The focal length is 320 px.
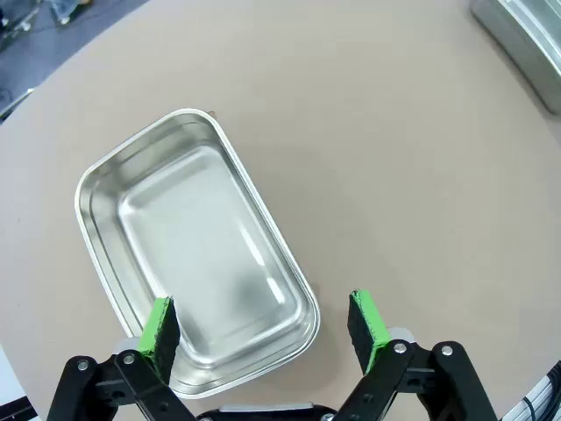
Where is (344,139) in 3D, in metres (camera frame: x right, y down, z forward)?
(0.059, -0.066, 0.260)

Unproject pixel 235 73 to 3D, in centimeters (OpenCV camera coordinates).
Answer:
(-3.6, -13.4, 27.4)

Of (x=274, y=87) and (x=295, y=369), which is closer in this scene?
(x=295, y=369)

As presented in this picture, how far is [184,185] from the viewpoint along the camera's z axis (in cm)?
26.5

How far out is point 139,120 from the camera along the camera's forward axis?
0.906 ft

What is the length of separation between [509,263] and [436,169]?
0.376ft

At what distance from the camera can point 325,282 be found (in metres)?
0.248

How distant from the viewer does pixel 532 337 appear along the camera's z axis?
0.225m

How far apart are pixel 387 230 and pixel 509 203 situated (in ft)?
0.429

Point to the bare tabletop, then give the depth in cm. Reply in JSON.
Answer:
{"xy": [395, 175], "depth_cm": 25.3}

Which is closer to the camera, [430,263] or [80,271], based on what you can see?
[430,263]

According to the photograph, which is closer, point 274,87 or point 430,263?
point 430,263

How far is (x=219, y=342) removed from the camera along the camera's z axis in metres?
0.248

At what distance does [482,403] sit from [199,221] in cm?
23.5

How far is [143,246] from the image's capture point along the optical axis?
0.262 m

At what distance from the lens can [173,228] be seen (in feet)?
0.859

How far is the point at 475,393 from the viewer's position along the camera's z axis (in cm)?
7.0

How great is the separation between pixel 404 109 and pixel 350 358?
22.1 cm
